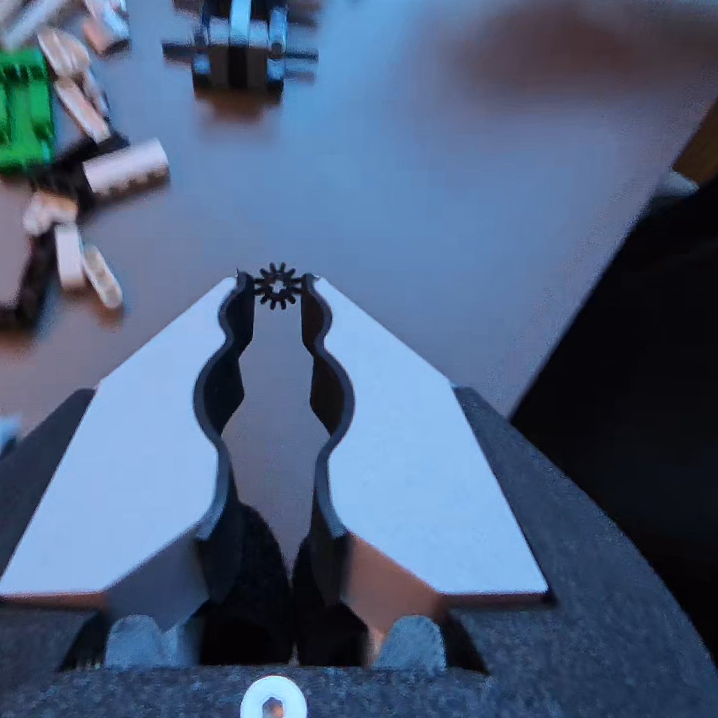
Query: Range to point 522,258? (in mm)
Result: The depth is 237mm.
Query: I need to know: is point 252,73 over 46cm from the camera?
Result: no
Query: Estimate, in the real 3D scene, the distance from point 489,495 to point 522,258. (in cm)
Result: roughly 17.5cm
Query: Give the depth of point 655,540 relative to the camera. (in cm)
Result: I'd say 21.4cm.
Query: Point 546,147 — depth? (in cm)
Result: Roughly 25.9cm.
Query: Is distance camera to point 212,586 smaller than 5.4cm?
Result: no
